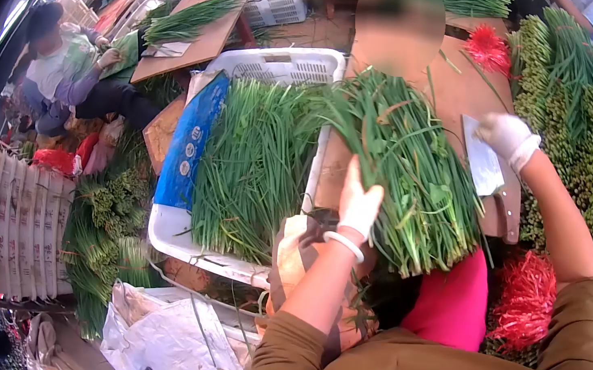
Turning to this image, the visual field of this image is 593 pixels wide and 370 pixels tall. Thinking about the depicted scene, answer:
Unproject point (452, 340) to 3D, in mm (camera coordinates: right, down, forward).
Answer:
(278, 285, 322)

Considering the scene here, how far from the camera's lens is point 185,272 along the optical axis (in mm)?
940

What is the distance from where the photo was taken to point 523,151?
236mm

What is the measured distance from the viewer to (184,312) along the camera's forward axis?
54.5 centimetres

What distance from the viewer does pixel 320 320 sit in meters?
0.305

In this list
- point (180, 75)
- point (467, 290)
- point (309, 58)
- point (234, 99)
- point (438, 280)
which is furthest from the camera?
point (180, 75)

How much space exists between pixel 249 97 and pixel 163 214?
1.526 feet

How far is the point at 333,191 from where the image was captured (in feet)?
1.618

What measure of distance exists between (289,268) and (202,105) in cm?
61.8

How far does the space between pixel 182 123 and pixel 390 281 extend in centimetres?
76.4

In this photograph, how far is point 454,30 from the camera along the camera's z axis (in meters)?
0.889

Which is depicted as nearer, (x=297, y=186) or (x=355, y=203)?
(x=355, y=203)

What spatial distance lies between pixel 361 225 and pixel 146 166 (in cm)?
121.5

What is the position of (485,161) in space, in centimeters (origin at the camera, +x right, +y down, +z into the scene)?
(40.8, -6.1, 42.8)

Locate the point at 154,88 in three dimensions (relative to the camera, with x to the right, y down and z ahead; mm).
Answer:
(-717, -482, 1029)

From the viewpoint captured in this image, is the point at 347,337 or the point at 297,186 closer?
the point at 347,337

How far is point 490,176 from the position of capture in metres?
0.417

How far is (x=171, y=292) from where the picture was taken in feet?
2.456

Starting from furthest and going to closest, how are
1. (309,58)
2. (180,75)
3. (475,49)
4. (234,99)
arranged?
(180,75) > (234,99) > (309,58) > (475,49)

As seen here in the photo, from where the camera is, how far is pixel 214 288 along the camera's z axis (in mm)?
884

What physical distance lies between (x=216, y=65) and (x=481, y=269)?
3.245 feet

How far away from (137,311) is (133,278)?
31.3 cm
